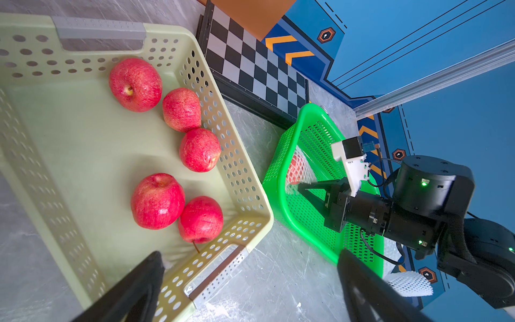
Query: in this photo, which way does the green basket at (313, 132) have to slide to end up at the bare red apple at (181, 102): right or left?
Result: left
Query: With respect to the camera, is the green basket at (313, 132) moved farther or closer when it's brought to the bare red apple?
Result: closer
Query: Is the width of the bare red apple over 3cm?
Result: yes
